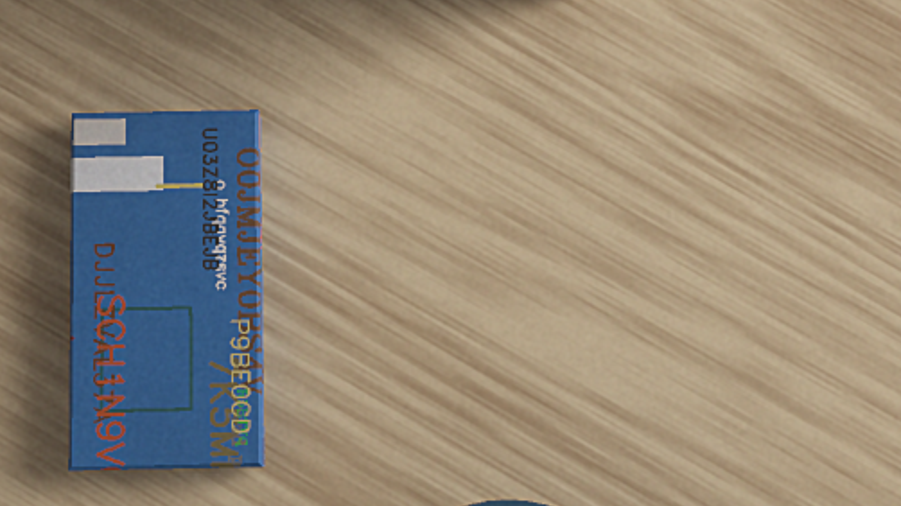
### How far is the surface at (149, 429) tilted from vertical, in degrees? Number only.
90

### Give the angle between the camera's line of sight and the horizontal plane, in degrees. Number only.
81

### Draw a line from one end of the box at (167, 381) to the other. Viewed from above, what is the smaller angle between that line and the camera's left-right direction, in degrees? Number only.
88

